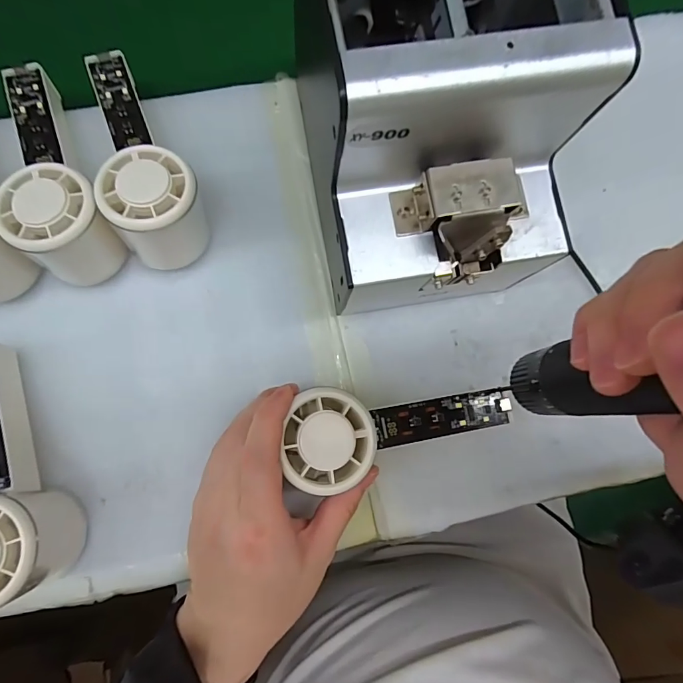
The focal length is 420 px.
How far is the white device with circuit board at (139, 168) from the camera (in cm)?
27.4
